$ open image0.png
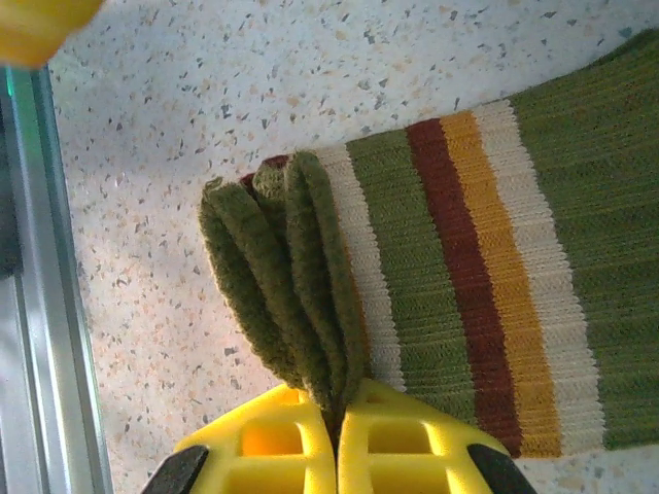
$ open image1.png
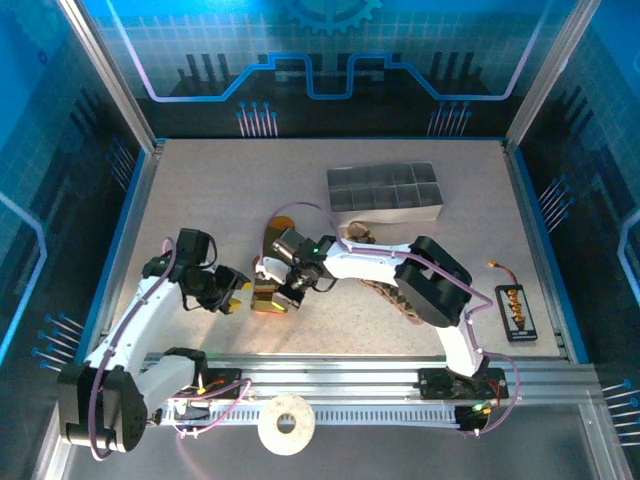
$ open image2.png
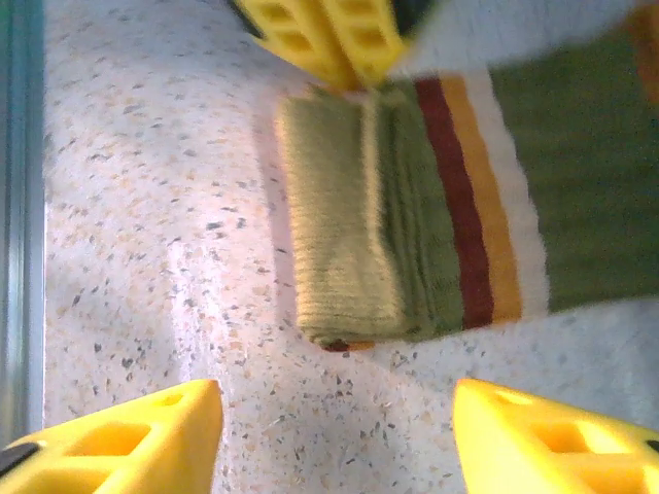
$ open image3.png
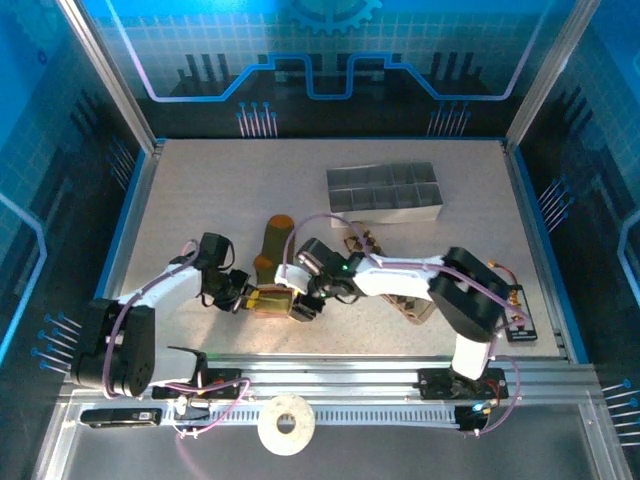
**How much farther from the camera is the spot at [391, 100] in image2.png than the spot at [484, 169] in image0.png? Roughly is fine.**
3 cm

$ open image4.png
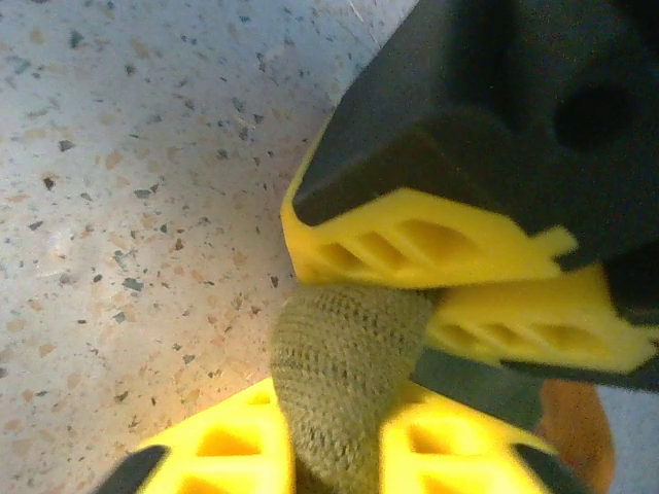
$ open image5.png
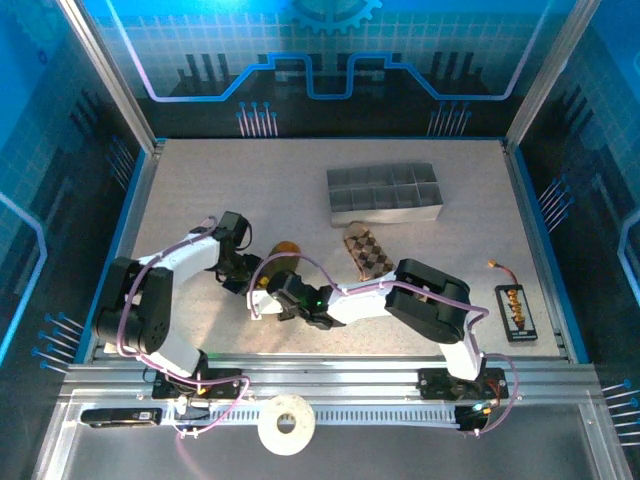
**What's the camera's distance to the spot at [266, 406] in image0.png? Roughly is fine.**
8 cm

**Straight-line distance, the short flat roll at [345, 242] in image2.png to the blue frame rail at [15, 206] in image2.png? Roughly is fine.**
14 cm

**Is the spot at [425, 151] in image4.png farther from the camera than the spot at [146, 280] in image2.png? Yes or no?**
no

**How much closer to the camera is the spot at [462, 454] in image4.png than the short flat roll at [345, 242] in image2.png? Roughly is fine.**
6 cm

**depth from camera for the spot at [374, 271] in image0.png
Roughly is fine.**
11 cm

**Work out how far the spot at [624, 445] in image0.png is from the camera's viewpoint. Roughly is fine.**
10 cm

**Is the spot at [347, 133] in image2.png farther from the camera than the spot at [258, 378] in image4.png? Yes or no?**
yes

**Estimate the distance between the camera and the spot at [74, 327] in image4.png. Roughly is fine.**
8 cm

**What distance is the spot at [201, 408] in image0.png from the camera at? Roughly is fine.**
15 cm

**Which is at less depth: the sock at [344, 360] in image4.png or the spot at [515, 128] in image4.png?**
the spot at [515, 128] in image4.png

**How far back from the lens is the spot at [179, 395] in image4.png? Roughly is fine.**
9 cm

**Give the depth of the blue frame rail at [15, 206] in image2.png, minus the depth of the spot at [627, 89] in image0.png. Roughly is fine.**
6 cm

